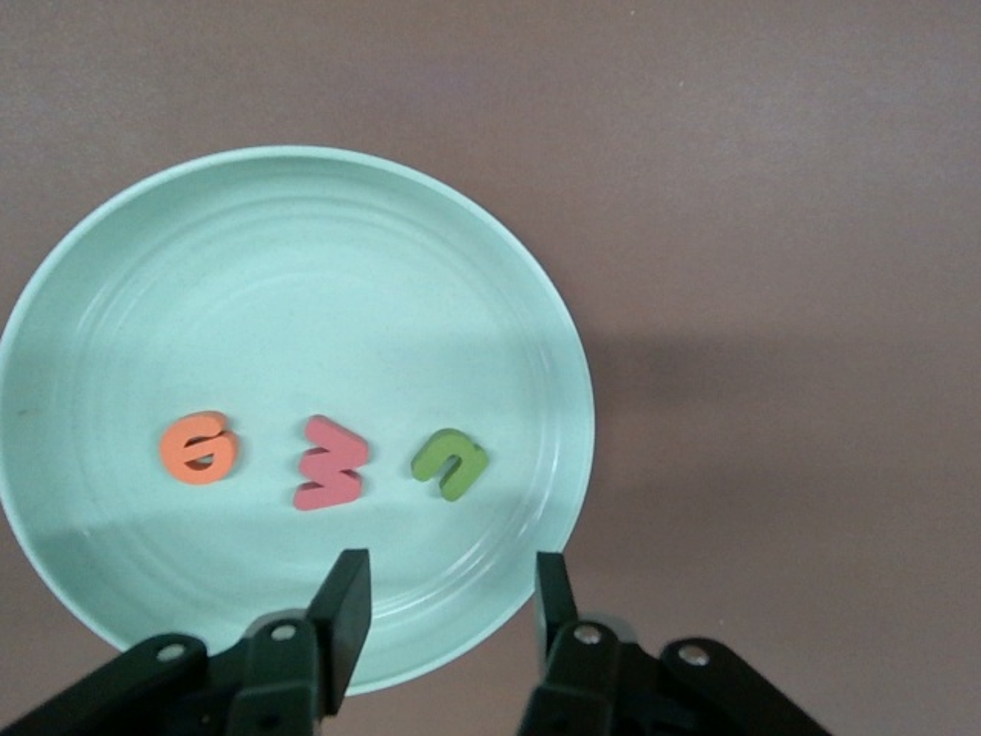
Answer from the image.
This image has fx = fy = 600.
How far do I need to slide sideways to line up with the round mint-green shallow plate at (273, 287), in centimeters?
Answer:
The off-center distance of the round mint-green shallow plate at (273, 287) from the gripper centerline is 6.8 centimeters to the left.
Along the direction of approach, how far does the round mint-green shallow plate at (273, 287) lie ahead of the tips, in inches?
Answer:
Moving straight along its axis, the tool tip reaches the level of the round mint-green shallow plate at (273, 287) after 2.3 inches.
